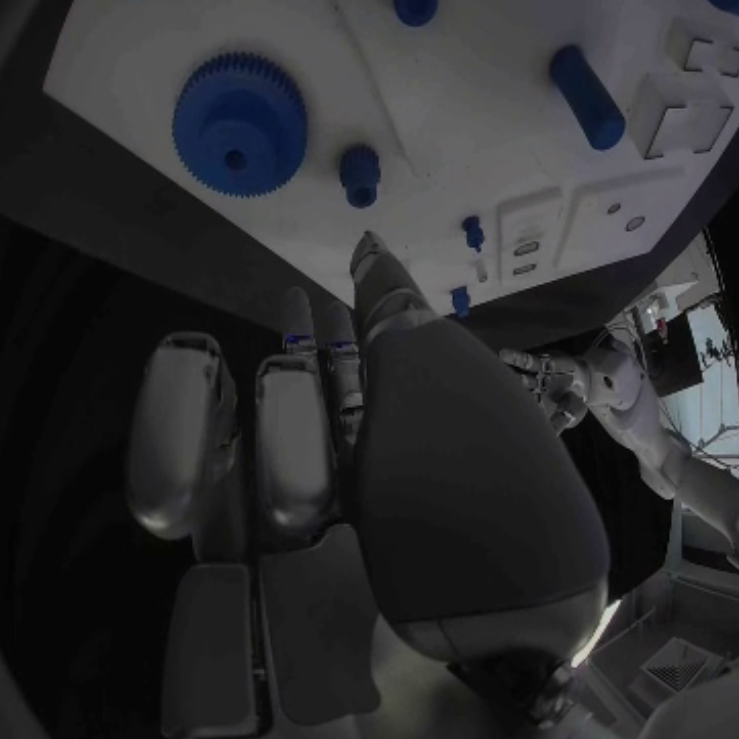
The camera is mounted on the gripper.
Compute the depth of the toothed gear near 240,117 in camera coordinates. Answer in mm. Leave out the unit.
86
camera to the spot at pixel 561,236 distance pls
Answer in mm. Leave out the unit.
198
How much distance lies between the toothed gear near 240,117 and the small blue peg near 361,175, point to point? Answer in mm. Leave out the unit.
62
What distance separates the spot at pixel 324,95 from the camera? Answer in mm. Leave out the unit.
100
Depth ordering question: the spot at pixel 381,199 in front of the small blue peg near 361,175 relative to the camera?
no
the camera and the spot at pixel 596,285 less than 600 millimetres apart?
yes
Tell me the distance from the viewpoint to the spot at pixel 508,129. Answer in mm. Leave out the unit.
103
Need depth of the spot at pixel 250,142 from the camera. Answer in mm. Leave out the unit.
94
